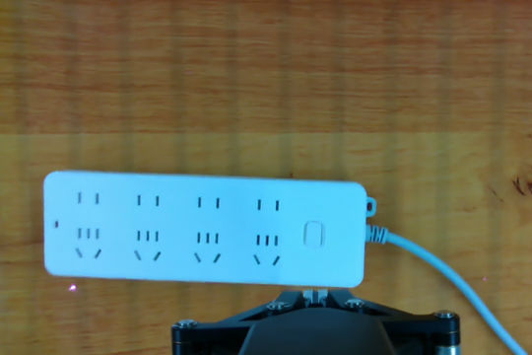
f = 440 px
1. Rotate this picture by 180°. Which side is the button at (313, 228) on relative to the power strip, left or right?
left
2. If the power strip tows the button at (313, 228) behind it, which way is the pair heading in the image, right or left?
left
